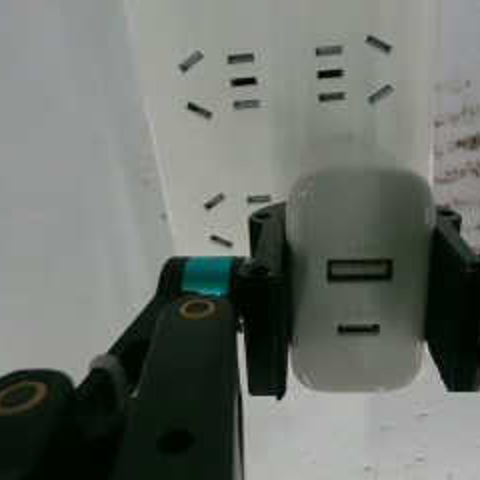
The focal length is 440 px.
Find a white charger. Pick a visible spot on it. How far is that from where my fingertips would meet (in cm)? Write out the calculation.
Where the fingertips would meet: pixel (341, 264), depth ≈ 11.2 cm
White charger: pixel (359, 205), depth ≈ 8.8 cm
Forward = object depth - fingertip depth = 8.8 - 11.2 = -2.4 cm
Right of the fingertips ≈ 0.2 cm
Down from the fingertips ≈ -1.4 cm
Total distance = √(forward² + right² + down²) = √((-2.4)² + 0.2² + (-1.4)²) = 2.8 cm
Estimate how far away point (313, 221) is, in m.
0.09
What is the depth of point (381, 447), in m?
0.22
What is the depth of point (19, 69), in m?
0.15
